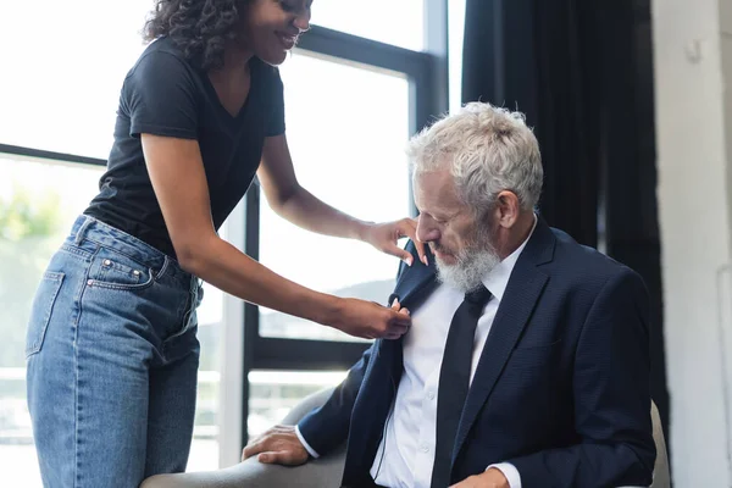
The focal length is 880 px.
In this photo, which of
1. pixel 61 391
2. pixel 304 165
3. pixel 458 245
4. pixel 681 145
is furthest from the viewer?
pixel 681 145

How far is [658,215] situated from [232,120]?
2.66m

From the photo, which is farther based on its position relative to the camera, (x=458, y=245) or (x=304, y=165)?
(x=304, y=165)

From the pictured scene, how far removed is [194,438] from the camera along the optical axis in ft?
9.17

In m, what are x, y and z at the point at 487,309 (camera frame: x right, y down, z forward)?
(0.24, 0.13, 1.73)

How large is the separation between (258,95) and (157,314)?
1.49 feet

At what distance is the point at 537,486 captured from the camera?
1461 mm

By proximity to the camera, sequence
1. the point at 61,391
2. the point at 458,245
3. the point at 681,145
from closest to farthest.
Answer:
the point at 61,391 → the point at 458,245 → the point at 681,145

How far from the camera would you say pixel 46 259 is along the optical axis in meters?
2.57

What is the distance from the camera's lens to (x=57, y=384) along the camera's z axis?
1398mm

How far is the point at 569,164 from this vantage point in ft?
10.8

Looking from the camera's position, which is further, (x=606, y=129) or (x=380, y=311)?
(x=606, y=129)

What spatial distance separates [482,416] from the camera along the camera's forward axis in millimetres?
1576

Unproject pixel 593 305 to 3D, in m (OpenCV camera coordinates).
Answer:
(0.40, 0.11, 1.55)

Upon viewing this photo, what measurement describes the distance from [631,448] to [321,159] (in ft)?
5.95

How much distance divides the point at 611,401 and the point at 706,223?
2384 mm

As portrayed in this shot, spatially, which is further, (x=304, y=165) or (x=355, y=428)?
(x=304, y=165)

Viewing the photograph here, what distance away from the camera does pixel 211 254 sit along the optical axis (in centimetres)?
144

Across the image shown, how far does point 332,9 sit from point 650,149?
1562 millimetres

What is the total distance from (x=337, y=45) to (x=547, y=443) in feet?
6.24

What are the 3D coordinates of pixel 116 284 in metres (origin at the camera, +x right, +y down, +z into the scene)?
(-0.41, 0.07, 1.43)

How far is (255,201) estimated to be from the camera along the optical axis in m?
2.82

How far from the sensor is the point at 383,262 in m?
3.19
